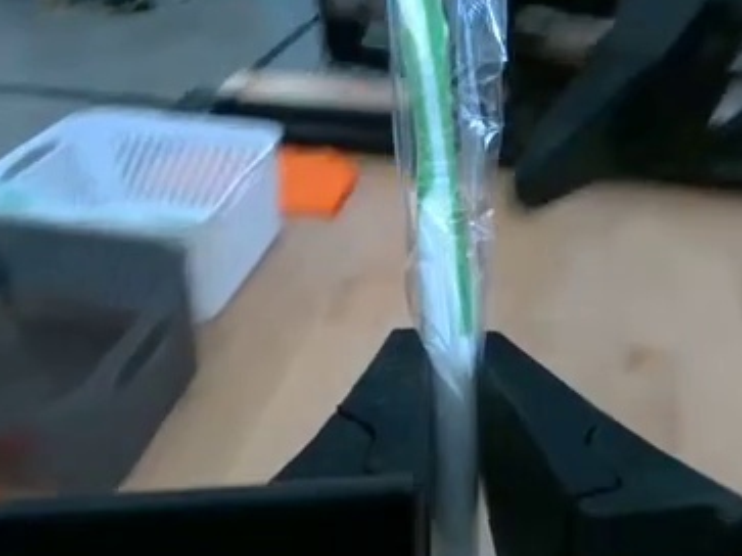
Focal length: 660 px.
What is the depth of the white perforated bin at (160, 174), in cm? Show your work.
Real size ≈ 20.6 cm
Opposite edges: (40, 134), (273, 239)
Apparent size = √((273 - 40)² + (239 - 134)²) = 256 px
Distance = focal length × real size / apparent size = 660 × 20.6 / 256 = 53.1 cm
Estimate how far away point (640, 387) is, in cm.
39.4
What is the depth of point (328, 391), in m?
0.40
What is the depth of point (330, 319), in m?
0.46
